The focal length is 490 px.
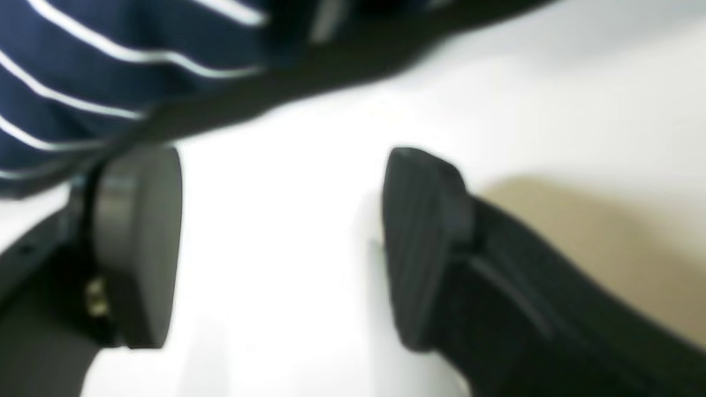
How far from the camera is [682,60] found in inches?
5.52

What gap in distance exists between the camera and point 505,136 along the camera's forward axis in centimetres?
15.3

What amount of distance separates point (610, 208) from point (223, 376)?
0.460 feet

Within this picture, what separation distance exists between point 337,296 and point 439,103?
0.235 ft

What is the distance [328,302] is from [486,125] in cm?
7.7

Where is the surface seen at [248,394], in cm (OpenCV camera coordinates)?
(-3.9, 7.3, 17.5)

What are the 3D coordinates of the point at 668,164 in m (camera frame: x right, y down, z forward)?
(0.080, -0.009, 0.139)

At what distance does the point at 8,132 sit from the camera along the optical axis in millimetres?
193

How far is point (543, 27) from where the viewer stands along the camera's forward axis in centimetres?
15.2

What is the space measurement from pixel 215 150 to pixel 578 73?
0.126 meters

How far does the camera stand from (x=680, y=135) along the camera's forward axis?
0.139 metres

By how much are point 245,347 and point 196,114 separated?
96 millimetres

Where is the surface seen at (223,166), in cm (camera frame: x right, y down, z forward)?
(-5.2, -1.3, 18.7)

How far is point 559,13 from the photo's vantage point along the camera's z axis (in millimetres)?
151

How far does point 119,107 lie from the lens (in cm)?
18.0

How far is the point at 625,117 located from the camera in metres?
0.144

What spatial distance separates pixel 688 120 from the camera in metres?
0.139

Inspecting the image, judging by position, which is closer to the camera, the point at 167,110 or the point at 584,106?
the point at 584,106

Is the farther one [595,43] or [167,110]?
[167,110]
